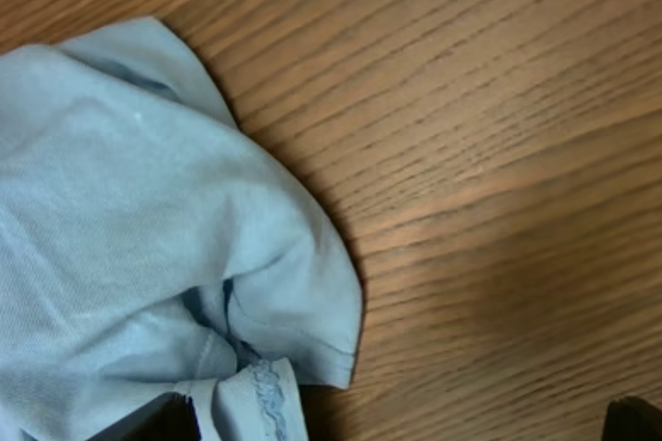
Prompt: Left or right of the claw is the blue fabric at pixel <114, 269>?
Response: I'd say left.

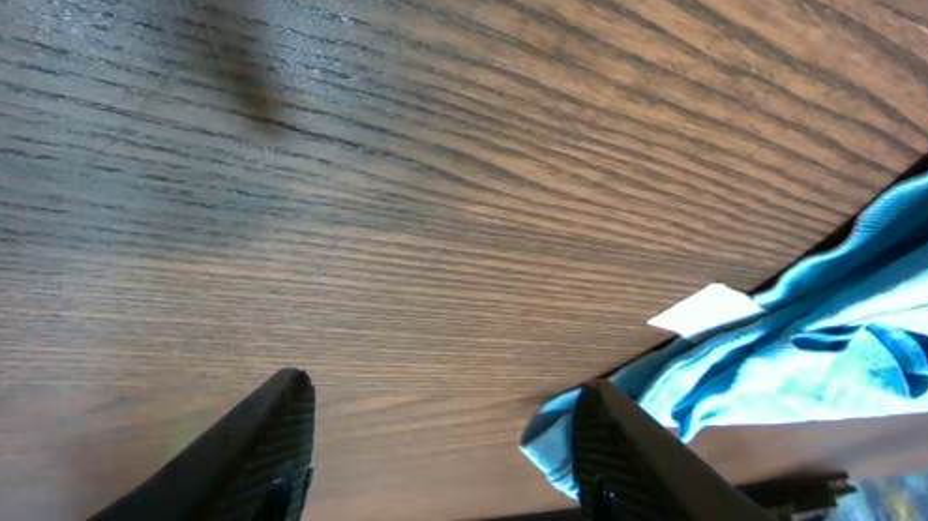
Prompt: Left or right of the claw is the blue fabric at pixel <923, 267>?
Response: I'd say right.

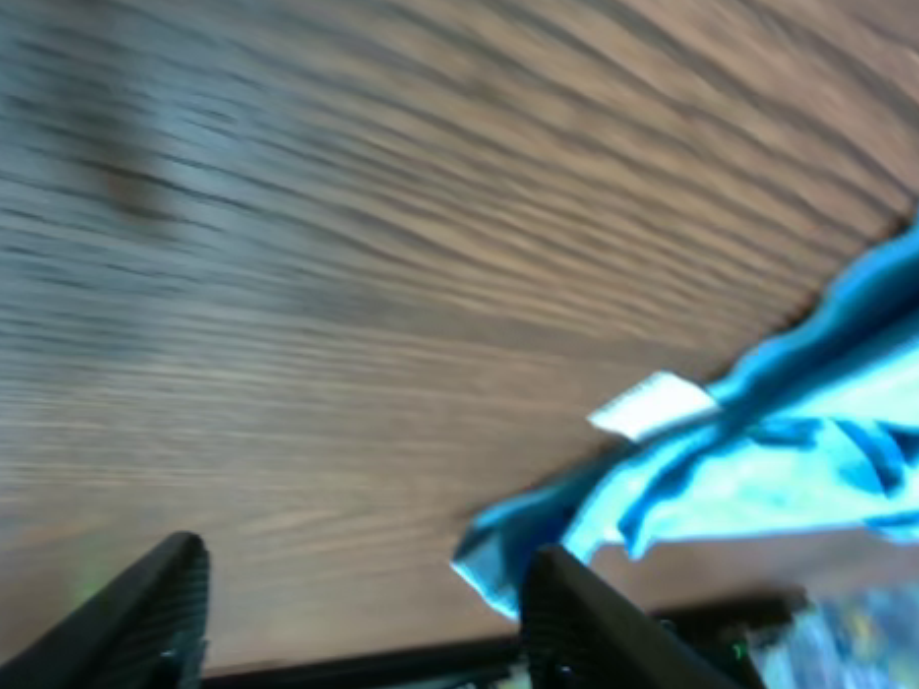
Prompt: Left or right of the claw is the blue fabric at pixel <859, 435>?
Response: I'd say right.

